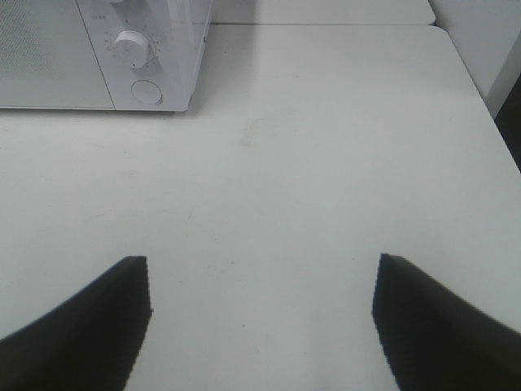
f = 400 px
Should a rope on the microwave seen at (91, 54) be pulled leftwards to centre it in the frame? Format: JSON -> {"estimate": "no"}
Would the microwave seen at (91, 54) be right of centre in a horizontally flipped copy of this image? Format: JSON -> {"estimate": "yes"}
